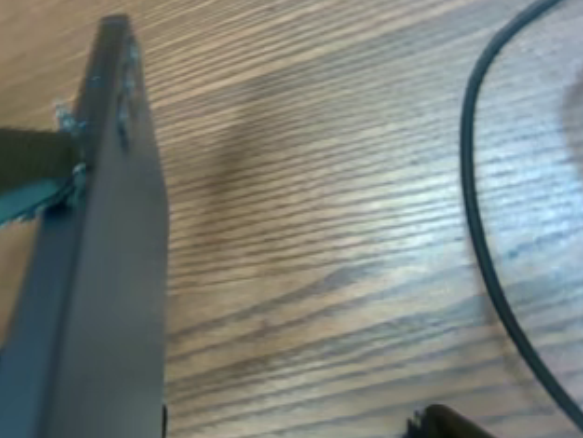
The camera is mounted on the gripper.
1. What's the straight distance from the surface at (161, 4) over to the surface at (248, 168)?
about 0.103 m
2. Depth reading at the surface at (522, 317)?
about 0.237 m
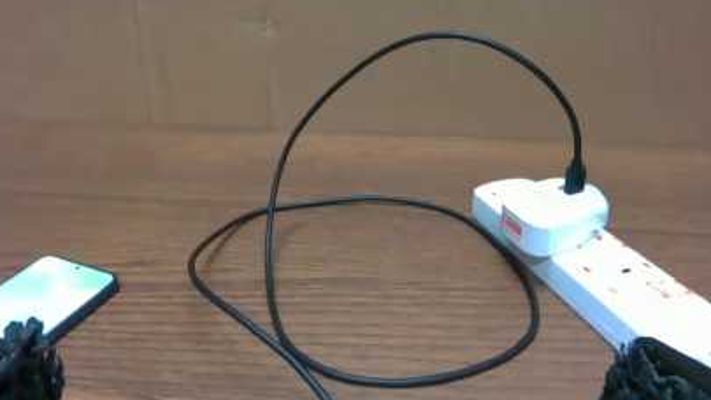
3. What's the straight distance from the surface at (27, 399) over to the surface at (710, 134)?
about 0.667 m
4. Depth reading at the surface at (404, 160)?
about 0.580 m
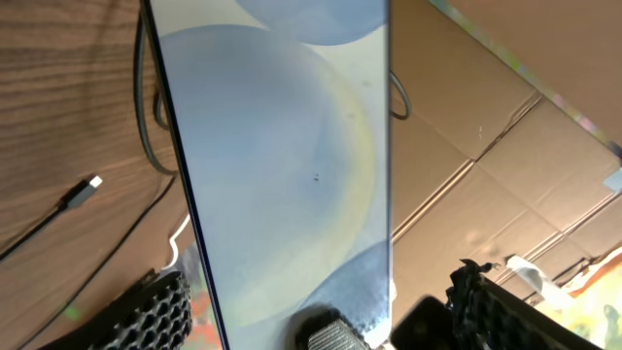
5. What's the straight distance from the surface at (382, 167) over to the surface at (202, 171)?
about 0.064 m
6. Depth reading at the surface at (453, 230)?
about 0.890 m
